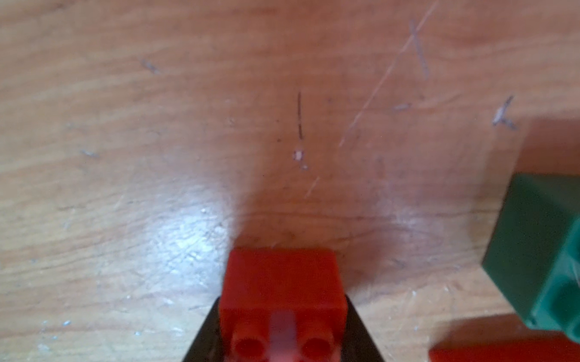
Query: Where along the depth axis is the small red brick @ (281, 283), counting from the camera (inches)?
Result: Close to 3.2 in.
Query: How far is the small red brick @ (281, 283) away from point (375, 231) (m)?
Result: roughly 0.031 m
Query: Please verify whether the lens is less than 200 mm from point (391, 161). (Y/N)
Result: Y
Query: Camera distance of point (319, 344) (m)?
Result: The camera is 0.080 m from point (319, 344).
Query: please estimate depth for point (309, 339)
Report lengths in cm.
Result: 8.0 cm or so.
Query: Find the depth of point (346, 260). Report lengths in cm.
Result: Roughly 9.4 cm.
